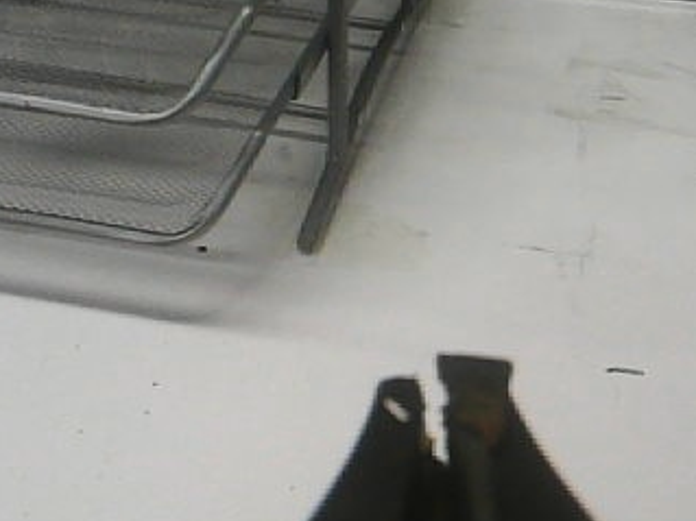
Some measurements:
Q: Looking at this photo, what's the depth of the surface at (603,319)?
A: approx. 47 cm
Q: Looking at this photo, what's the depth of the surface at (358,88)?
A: approx. 57 cm
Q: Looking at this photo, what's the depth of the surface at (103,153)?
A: approx. 56 cm
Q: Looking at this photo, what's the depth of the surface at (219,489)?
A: approx. 41 cm
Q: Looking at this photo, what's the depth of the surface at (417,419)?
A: approx. 10 cm
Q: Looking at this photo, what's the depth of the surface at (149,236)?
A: approx. 45 cm
